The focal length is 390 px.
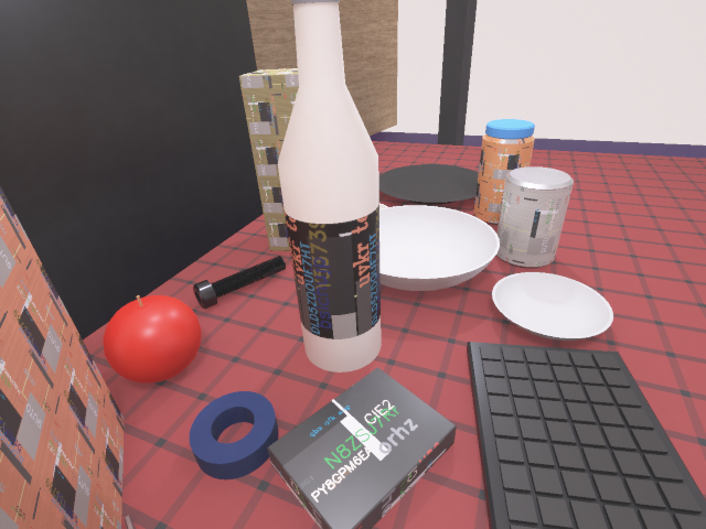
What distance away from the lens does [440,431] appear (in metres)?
0.279

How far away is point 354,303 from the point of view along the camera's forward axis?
12.72 inches

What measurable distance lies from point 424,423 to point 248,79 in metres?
0.405

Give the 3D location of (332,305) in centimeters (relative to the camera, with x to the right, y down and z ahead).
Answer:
(-1.7, 3.4, 32.1)

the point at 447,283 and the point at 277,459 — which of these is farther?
the point at 447,283

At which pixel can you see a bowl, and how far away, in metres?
(432, 247), 0.541 metres

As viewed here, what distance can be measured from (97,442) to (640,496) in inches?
13.48

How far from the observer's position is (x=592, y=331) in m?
0.372

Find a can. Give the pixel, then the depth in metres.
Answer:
[533,215], 0.455 metres

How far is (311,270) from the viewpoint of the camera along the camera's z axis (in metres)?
0.308

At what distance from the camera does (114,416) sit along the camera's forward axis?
0.303 meters

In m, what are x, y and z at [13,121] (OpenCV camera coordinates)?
(-0.529, -0.223, 0.611)

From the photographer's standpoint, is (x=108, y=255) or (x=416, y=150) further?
(x=416, y=150)

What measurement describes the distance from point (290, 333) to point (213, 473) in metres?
0.157

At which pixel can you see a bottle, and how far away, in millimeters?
(331, 201), 274 millimeters

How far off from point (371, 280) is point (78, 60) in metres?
0.714

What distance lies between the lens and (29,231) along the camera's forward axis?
656 mm

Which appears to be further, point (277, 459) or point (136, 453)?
point (136, 453)

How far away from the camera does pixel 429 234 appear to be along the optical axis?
55.3 cm

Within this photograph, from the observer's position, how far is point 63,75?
26.21 inches
